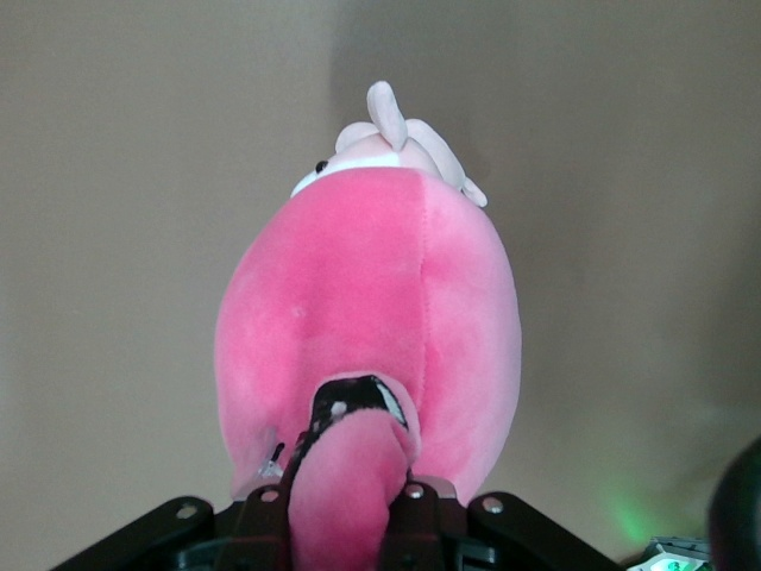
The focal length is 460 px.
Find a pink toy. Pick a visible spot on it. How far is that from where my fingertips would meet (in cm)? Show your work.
Where the fingertips would meet: pixel (353, 454), depth ~ 16.4 cm
Pink toy: pixel (376, 280), depth ~ 18.7 cm
Forward = object depth - fingertip depth = 18.7 - 16.4 = 2.3 cm
Right of the fingertips ~ 0.8 cm
Down from the fingertips ~ -6.3 cm
Straight-line distance = sqrt(forward**2 + right**2 + down**2) = sqrt(2.3**2 + 0.8**2 + (-6.3)**2) = 6.8 cm
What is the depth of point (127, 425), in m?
0.55
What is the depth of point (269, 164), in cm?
43.7
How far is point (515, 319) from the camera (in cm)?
22.1
